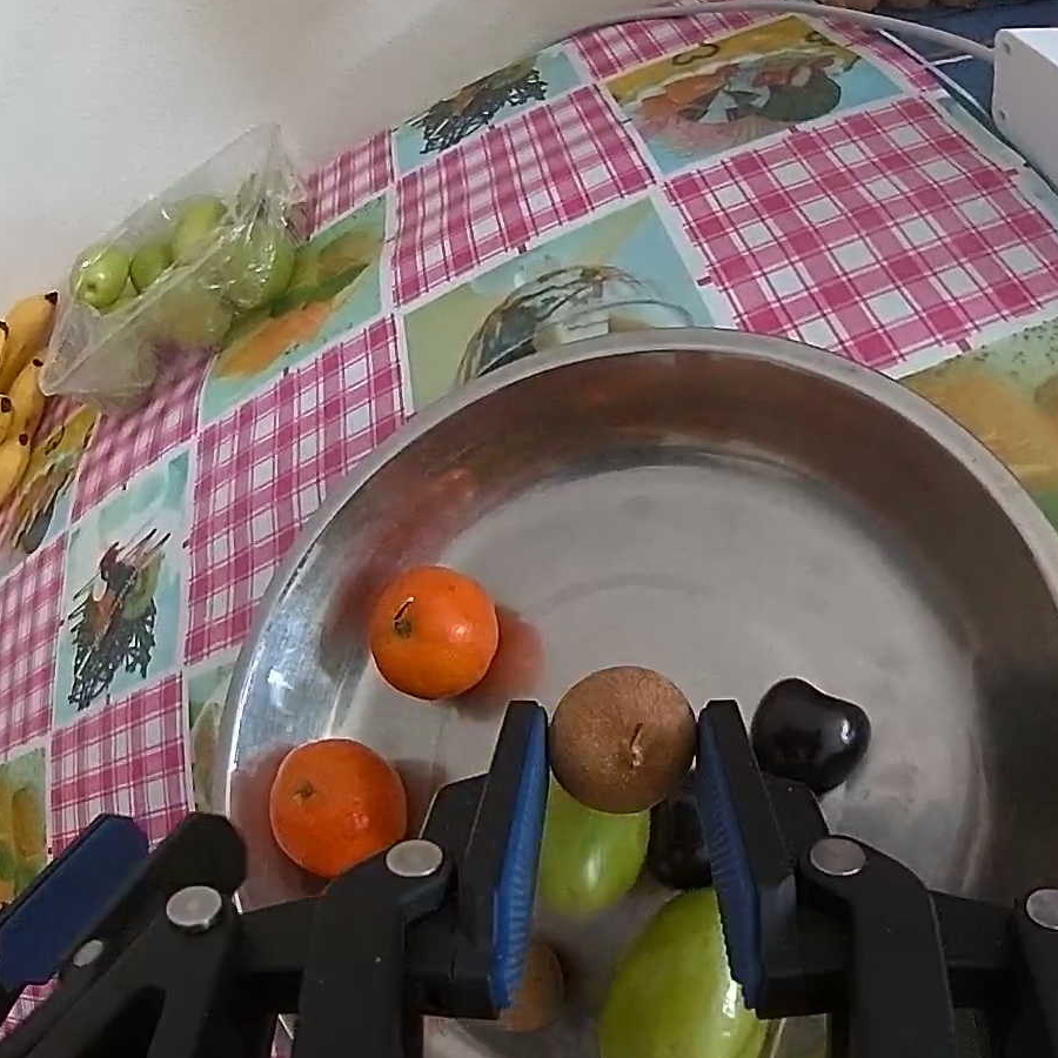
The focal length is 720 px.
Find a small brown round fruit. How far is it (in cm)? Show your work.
Location: (620, 724)
Edge pixels: (622, 667), (622, 812)
Span in the image = 812 − 667 = 145 px
Actual span ≈ 2.5 cm
Distance from the camera = focal length × actual span ÷ span in the image = 720 × 2.5 ÷ 145 = 12.4 cm
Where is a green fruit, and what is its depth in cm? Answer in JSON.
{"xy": [678, 1037], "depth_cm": 11.9}
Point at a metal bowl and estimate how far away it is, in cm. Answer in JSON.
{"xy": [731, 511], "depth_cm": 19.8}
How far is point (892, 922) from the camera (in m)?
0.06
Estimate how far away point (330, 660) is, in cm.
21.4
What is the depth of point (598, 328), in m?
0.25
